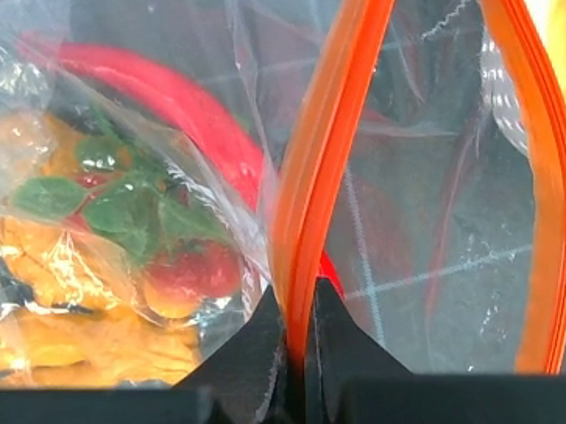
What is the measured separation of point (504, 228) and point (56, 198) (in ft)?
0.652

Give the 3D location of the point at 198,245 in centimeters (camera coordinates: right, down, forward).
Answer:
(-3.4, 1.4, 25.4)

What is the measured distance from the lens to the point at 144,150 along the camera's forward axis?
0.254 m

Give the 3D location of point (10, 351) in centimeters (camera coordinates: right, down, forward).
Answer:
(-10.8, 5.5, 24.7)

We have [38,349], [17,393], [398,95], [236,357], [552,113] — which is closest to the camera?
[17,393]

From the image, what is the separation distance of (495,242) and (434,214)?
0.034 metres

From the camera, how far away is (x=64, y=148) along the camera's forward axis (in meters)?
0.248

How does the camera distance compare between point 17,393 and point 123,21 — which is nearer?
point 17,393

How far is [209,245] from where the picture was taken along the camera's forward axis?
0.838 ft

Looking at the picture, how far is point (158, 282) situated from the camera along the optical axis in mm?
251

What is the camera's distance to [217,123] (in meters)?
0.259

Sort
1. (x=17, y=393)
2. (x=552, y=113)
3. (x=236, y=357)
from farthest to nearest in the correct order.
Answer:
(x=552, y=113) → (x=236, y=357) → (x=17, y=393)

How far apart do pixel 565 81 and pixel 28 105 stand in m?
0.218

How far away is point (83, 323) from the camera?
250 mm

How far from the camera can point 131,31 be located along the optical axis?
257 millimetres

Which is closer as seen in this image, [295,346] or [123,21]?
[295,346]

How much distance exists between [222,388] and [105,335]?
0.184 metres

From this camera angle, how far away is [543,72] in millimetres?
123

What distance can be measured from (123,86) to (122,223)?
5.6cm

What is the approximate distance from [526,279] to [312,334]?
0.218 metres

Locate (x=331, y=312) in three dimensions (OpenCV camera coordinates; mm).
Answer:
(9, 19, 114)

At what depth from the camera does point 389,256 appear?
281 millimetres

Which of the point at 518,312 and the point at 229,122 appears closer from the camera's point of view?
the point at 229,122
